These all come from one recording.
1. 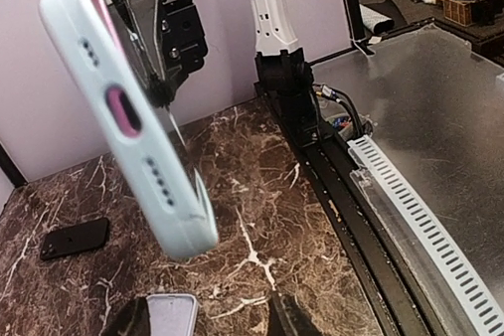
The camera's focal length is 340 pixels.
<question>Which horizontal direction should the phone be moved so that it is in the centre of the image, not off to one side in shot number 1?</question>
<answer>right</answer>
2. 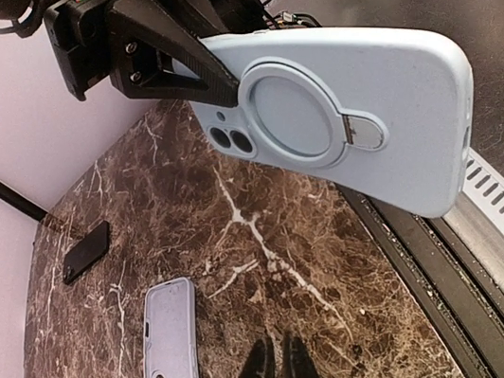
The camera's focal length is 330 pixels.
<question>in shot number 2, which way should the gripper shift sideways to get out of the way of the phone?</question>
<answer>left</answer>
